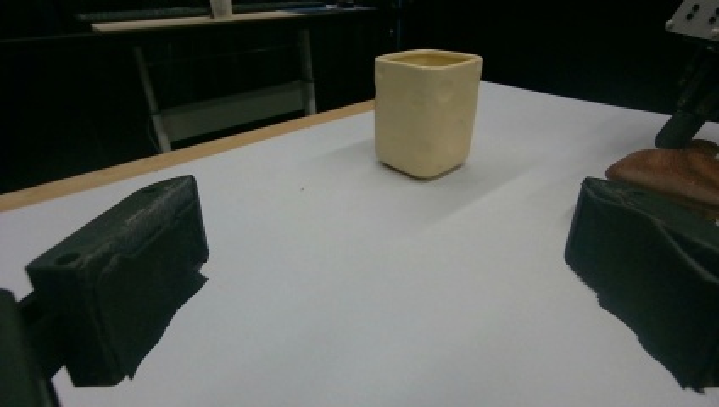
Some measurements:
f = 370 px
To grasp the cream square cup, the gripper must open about 98 mm.
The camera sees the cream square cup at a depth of 325 mm.
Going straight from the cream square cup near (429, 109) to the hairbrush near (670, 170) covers 200 mm.
